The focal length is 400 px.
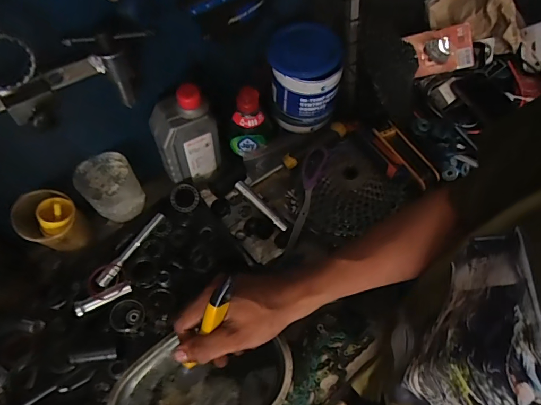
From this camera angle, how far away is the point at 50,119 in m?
0.404

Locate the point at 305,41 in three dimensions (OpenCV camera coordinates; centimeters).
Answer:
(5.0, -23.0, 56.1)

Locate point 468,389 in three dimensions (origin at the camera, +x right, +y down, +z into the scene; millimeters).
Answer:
(142, 135, 273)

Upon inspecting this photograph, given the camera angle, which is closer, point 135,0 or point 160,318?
point 135,0

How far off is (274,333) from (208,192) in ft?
1.012

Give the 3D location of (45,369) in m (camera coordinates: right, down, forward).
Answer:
(-0.275, 0.206, 0.513)

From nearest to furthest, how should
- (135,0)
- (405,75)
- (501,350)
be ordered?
(501,350) < (135,0) < (405,75)

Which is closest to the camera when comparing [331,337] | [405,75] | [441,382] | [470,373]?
[470,373]

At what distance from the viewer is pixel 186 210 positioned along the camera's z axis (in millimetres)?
613

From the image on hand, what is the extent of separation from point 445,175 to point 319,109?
0.712 feet

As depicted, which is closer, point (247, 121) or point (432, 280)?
point (432, 280)

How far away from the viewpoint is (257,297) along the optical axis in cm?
39.3

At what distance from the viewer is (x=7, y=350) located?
520 millimetres

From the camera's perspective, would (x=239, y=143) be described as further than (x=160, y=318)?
Yes

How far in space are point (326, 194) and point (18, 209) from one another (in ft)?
1.330

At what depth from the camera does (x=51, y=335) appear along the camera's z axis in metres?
0.528

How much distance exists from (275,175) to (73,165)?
0.935ft

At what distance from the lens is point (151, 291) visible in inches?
22.23

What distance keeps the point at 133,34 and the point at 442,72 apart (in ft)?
1.728

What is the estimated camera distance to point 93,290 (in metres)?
0.545

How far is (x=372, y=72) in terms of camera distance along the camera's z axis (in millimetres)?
543

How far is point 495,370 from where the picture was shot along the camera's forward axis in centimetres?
24.2

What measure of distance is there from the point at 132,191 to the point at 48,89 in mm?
195
